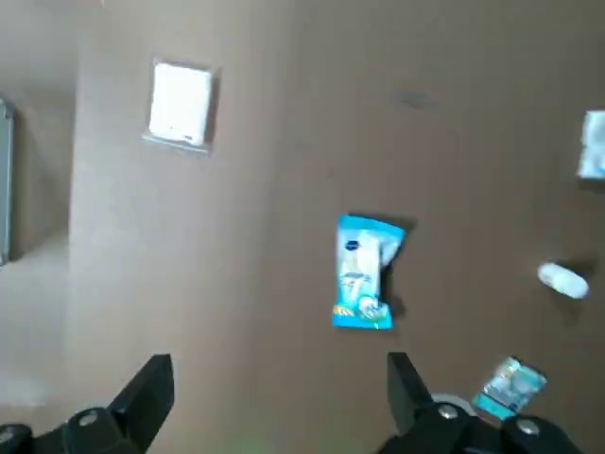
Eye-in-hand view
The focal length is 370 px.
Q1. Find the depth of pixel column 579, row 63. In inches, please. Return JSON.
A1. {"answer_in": 19.2}

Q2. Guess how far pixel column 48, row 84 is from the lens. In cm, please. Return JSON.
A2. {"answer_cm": 51.7}

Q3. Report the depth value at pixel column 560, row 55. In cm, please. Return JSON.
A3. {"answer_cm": 48.5}

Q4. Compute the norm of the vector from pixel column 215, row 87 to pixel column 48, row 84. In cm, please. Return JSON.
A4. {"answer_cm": 24.0}

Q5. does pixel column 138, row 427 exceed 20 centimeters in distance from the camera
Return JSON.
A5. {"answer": false}

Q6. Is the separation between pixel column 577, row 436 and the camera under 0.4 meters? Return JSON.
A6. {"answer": false}

